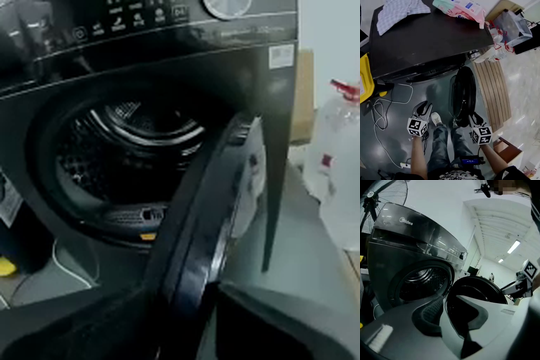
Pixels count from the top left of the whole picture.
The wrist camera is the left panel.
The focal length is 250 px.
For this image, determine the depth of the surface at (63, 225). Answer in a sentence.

It's roughly 59.5cm from the lens.

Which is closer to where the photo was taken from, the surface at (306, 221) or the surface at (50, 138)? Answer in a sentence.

It's the surface at (50, 138).

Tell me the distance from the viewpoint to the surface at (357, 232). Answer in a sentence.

I'd say 78.8cm.

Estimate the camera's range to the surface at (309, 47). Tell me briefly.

Depth: 97.7cm.

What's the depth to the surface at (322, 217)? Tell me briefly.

Looks like 92.2cm.

